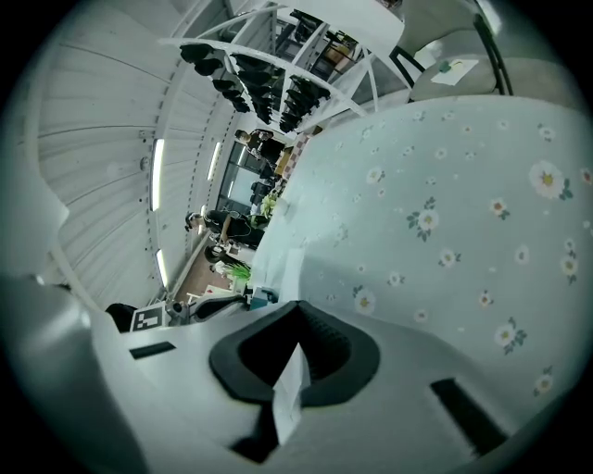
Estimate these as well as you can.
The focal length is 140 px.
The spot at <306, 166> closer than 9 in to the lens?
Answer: No
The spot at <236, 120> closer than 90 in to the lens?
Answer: No
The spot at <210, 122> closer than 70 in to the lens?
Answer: No
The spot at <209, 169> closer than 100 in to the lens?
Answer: No
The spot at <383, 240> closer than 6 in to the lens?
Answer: Yes
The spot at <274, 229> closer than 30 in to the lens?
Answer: Yes
